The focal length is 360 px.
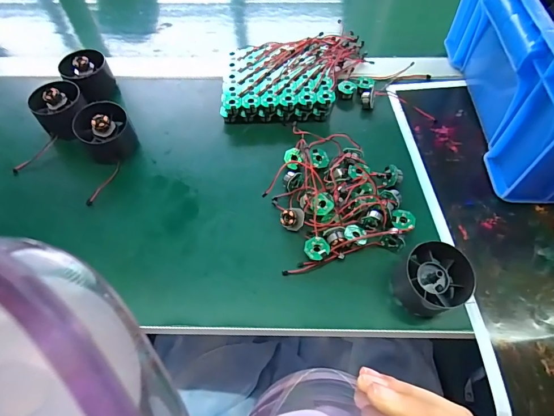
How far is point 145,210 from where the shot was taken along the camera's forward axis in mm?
346

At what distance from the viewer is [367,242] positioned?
31.6 cm

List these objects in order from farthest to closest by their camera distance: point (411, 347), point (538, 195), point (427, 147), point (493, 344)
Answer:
point (411, 347) > point (427, 147) > point (538, 195) > point (493, 344)

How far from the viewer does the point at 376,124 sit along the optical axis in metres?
0.409

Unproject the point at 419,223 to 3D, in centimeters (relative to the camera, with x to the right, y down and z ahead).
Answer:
(13.3, 1.4, 33.8)

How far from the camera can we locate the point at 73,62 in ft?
1.318

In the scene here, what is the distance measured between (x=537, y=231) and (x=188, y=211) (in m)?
0.320

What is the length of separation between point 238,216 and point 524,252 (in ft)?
0.840

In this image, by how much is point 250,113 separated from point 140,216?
0.157 meters

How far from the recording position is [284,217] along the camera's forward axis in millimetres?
322

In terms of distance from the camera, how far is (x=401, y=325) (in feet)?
0.941

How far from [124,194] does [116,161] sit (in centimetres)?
4.6

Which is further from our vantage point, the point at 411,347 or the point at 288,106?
the point at 411,347

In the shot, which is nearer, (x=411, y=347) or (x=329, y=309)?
(x=329, y=309)

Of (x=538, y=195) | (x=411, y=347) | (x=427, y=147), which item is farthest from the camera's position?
(x=411, y=347)

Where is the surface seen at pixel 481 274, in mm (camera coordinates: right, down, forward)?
(173, 56, 305)

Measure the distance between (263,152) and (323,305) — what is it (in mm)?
176

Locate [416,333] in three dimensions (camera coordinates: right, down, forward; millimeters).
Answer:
(110, 99, 286)

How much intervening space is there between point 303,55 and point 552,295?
1.106 ft

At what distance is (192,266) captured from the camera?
31.2cm

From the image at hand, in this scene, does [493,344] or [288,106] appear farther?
[288,106]

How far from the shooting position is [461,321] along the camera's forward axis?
0.945ft

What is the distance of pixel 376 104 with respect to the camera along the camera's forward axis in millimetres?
421
